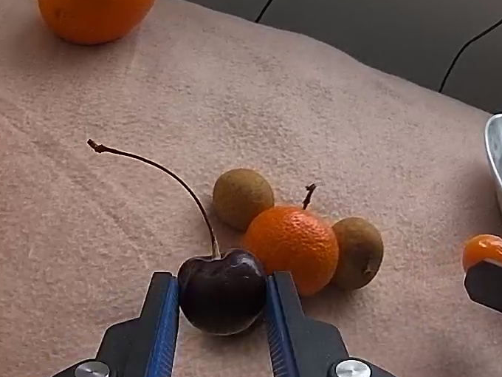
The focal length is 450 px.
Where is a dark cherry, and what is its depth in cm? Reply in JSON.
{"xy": [221, 293], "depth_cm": 11.5}
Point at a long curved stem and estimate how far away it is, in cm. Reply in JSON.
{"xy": [97, 146], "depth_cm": 19.8}
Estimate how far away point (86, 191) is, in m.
0.178
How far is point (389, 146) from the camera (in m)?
0.271
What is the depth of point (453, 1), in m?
0.431
